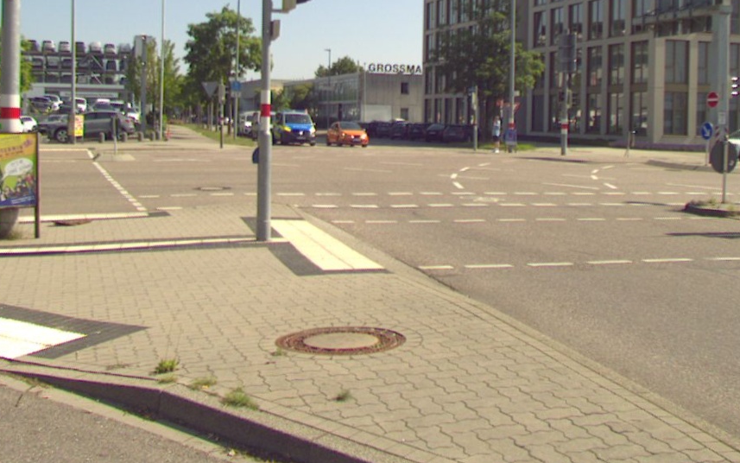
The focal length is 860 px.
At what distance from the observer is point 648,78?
59890mm

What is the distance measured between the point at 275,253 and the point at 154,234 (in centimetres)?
214

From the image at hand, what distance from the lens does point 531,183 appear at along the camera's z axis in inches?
845

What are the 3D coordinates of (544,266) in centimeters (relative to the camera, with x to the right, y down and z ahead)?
(175, 32, 894)

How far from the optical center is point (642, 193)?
64.0 ft

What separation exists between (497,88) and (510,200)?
42.9 meters

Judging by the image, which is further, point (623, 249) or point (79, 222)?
point (79, 222)

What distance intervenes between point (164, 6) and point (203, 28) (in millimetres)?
4163

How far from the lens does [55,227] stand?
1158 centimetres

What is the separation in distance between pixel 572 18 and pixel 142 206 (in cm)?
6034

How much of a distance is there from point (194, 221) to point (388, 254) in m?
3.53

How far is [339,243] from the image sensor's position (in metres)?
10.2

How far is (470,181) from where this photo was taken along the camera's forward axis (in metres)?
21.4

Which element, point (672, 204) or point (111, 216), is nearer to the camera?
point (111, 216)

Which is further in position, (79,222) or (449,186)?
(449,186)

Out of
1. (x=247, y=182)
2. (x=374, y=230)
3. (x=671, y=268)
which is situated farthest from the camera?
(x=247, y=182)

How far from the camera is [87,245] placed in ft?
32.2

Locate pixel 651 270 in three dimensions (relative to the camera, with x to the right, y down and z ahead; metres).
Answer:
(2.66, 0.34, 8.47)

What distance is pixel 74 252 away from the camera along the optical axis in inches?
374

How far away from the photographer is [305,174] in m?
22.7

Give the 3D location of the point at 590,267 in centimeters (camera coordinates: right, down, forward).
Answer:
(219, 32, 887)

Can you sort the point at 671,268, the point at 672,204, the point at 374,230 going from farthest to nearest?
the point at 672,204 → the point at 374,230 → the point at 671,268

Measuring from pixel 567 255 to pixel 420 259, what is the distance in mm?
1810
